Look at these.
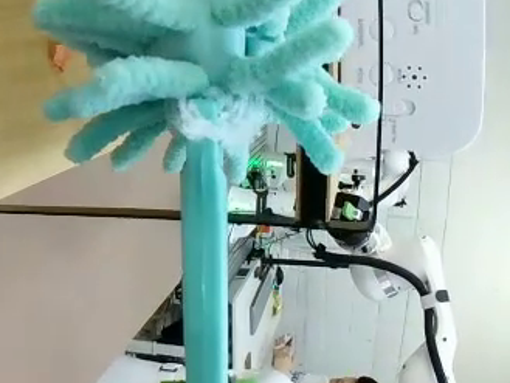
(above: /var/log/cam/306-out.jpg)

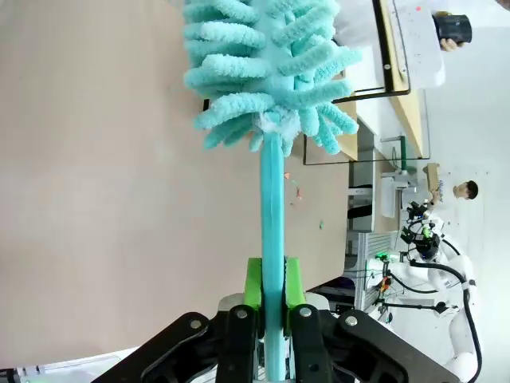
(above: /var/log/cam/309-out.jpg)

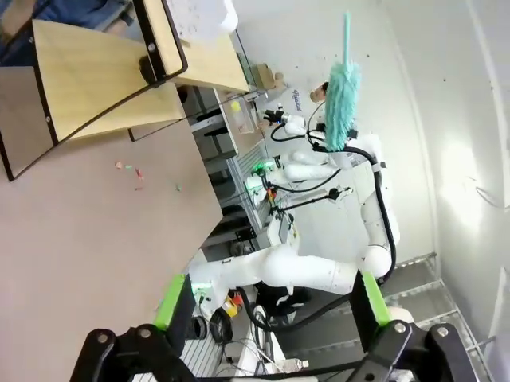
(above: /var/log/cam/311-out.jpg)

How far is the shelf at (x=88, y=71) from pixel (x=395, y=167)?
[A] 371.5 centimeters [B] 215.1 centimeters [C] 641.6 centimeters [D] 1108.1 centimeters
A
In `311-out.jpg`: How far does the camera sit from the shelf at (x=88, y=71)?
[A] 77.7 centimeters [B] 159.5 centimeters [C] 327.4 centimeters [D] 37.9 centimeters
D
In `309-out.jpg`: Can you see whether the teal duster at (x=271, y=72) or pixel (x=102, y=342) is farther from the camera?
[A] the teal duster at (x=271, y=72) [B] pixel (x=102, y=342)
B
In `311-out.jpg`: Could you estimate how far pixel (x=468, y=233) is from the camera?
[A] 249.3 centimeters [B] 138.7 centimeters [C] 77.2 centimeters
A
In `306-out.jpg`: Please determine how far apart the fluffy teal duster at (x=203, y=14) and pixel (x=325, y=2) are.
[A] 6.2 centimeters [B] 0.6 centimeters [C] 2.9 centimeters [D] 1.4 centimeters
C
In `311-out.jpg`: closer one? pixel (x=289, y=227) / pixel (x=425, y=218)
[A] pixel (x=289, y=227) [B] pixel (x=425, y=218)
A
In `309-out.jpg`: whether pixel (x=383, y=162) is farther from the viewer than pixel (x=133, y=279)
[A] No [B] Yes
B
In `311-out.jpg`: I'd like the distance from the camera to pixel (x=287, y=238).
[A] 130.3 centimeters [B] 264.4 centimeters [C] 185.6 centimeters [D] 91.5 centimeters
B
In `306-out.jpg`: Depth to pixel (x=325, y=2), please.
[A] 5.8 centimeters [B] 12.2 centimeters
B
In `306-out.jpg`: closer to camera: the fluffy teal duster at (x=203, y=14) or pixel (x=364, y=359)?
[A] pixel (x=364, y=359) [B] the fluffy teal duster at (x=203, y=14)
B
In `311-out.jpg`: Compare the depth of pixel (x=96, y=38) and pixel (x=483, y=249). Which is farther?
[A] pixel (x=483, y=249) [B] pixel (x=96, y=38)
A
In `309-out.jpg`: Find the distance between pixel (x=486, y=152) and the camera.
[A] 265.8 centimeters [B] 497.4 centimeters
A
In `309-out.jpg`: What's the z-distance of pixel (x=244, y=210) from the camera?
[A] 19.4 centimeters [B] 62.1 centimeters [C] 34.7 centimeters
B
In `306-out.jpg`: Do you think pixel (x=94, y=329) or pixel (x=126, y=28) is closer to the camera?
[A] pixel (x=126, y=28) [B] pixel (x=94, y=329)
A
